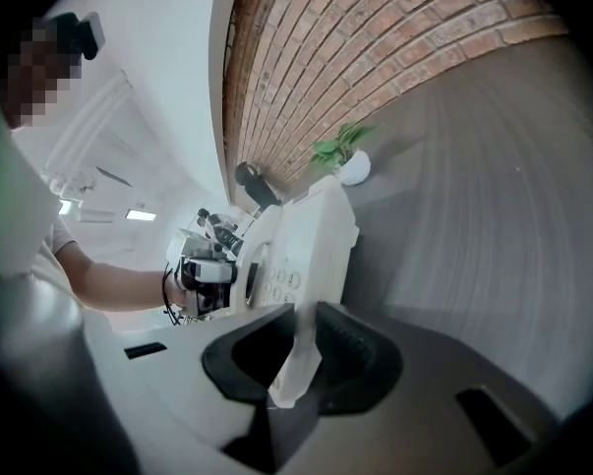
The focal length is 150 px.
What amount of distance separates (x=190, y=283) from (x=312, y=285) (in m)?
0.220

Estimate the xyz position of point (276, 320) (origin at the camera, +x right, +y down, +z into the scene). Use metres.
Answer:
(-0.012, 0.051, 0.085)

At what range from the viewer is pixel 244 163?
1186 millimetres

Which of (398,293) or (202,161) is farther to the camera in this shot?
(202,161)

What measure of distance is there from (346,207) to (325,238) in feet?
0.128

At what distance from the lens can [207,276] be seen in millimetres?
192

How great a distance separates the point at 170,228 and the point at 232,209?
2058 millimetres

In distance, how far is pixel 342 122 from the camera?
0.512 meters

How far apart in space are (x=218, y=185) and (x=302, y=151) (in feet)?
7.165

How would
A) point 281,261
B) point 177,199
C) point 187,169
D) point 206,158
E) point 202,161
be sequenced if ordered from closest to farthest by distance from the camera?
point 281,261 < point 206,158 < point 202,161 < point 187,169 < point 177,199

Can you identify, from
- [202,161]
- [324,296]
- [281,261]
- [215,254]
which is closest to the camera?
[324,296]

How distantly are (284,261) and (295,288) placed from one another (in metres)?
0.033

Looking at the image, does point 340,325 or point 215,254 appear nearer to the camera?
point 340,325

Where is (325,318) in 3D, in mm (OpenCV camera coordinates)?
(19, 55, 94)

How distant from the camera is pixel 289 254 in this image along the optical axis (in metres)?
0.143

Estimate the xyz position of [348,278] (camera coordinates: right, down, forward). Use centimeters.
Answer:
(5.3, 4.3, 14.4)

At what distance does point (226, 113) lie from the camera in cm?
80.4

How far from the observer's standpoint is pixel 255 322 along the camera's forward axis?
0.243ft

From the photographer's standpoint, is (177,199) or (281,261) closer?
(281,261)

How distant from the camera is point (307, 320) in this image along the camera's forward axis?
110mm

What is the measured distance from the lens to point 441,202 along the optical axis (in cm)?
9.5

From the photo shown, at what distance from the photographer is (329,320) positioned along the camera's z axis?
88 millimetres

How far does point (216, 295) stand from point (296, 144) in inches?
34.11
